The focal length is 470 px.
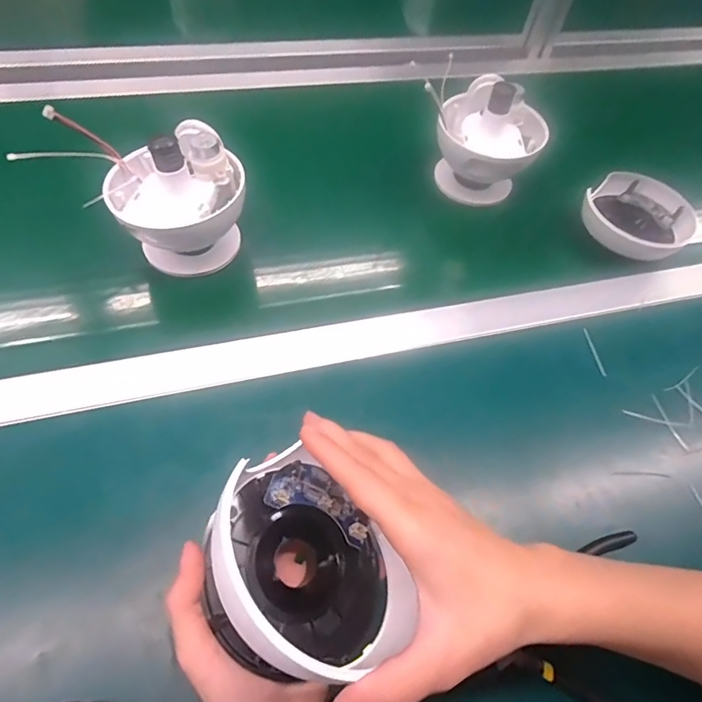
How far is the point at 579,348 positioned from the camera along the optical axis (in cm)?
44.5

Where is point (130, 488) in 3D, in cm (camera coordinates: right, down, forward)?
(-16.2, 10.1, 34.2)

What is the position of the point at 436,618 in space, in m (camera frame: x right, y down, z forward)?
(0.037, 0.115, 0.200)

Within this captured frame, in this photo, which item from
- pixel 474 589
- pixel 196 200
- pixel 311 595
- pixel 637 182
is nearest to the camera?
pixel 474 589

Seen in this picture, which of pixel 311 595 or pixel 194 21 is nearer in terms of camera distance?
pixel 311 595

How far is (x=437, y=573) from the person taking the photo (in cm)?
20.6

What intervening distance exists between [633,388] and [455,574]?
1.026 ft

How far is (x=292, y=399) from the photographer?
15.33 inches

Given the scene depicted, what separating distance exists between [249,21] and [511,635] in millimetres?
1084

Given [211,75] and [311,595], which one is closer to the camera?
[311,595]

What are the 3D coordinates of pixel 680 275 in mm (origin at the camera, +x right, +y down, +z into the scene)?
(353, -81, 498)

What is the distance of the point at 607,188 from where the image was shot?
1.790 ft

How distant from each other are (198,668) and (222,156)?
1.255 feet

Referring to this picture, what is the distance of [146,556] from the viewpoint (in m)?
0.319

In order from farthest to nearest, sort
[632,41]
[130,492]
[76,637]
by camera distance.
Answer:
[632,41] > [130,492] > [76,637]

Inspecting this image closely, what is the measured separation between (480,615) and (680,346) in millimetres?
373

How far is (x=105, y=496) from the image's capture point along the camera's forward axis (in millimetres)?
339

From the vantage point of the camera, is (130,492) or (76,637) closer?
(76,637)

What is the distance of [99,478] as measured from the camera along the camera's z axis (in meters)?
0.343

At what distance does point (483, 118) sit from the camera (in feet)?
1.711

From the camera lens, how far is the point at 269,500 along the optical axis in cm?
25.6

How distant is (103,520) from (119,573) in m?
0.040

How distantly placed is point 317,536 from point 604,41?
1.047 meters
